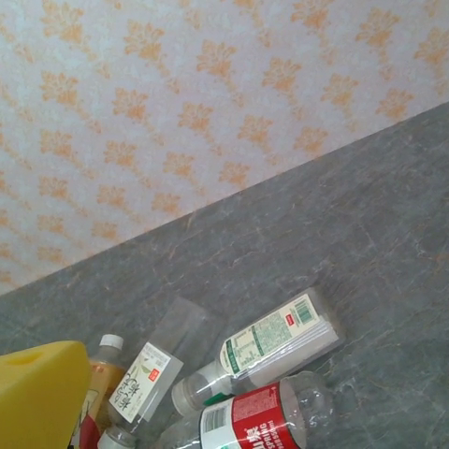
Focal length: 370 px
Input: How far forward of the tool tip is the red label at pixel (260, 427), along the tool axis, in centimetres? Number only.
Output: 15.3
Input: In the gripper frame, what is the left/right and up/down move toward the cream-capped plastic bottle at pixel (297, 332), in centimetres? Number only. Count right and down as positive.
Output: (2.9, 19.3)
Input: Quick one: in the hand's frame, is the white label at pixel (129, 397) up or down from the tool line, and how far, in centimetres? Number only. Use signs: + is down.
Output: 30.4
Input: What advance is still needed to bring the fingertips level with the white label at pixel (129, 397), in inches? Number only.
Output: 9.0
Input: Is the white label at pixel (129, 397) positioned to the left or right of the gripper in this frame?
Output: left
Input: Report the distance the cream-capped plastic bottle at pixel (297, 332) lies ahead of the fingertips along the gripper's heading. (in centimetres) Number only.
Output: 21.8
